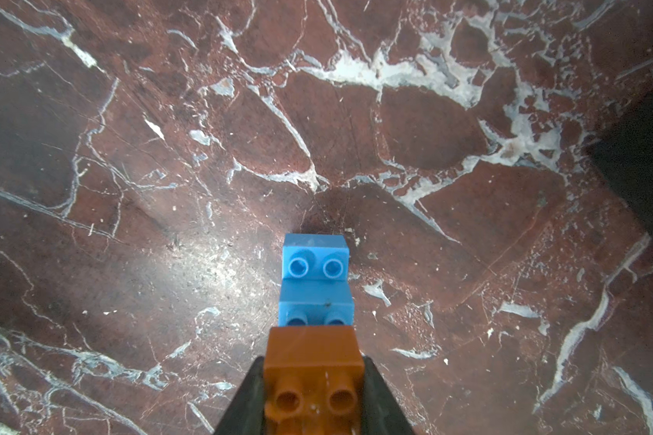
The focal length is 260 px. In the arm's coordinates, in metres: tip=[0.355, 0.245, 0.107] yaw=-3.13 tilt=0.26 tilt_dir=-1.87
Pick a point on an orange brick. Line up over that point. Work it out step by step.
Orange brick: at (313, 362)
Where the gripper would land: (313, 369)
Offset right in the image: about -0.001 m
Offset up in the image: about 0.013 m
Image right, in the arm's axes = (cos(yaw), sin(yaw)) = (cos(-3.13), sin(-3.13)) = (-1.000, -0.012)
Image up, in the arm's axes = (-sin(yaw), cos(yaw)) = (0.012, -1.000)
Move = offset right * image right + offset up * image up = -0.001 * (-1.000, -0.012) + 0.013 * (0.012, -1.000) = (0.001, -0.013) m
New position = tip + move = (0.355, 0.245) + (0.001, -0.013) = (0.356, 0.232) m
Distance to move = sqrt(0.001^2 + (-0.013)^2) = 0.013 m
Lined up already (within 0.02 m)? 0.013 < 0.02, so yes
